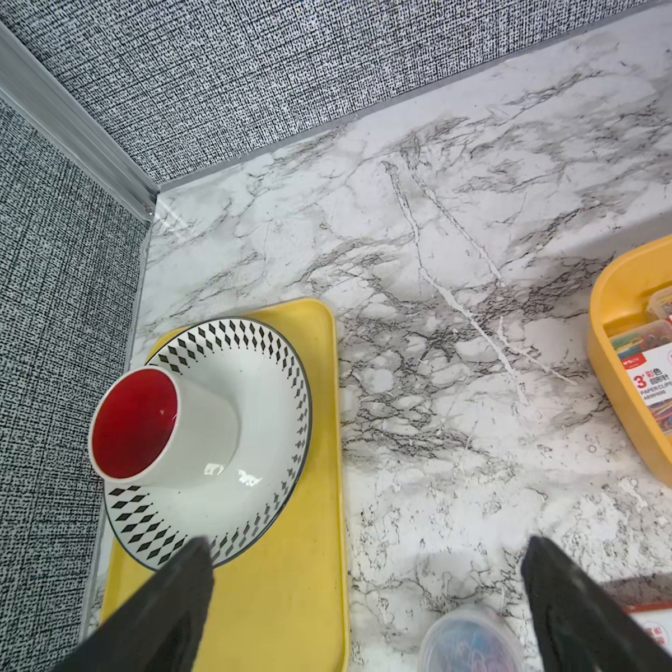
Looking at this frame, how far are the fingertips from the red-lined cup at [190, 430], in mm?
222 mm
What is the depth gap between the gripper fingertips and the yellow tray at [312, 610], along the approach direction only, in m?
0.101 m
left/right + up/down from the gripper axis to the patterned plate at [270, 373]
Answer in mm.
left 83 mm, then down 92 mm
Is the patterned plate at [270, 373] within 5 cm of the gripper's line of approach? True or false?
false
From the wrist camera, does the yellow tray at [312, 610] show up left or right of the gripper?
left
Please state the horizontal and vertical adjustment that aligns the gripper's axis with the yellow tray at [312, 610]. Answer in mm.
left 36 mm, then down 202 mm
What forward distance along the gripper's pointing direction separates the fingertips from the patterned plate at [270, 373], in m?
0.233 m
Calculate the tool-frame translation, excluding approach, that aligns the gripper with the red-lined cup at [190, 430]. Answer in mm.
left 126 mm, then down 92 mm
